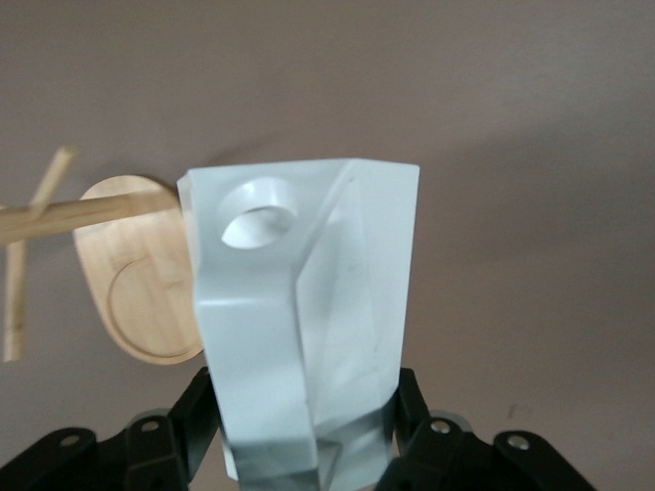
the cup @ 308,308 depth estimate: 4.4 inches
the rack @ 134,270 distance to camera: 17.1 inches
real distance the rack @ 134,270 to the cup @ 308,308: 15.1 inches
which farther the spot at 71,219 vs the spot at 336,104: the spot at 336,104
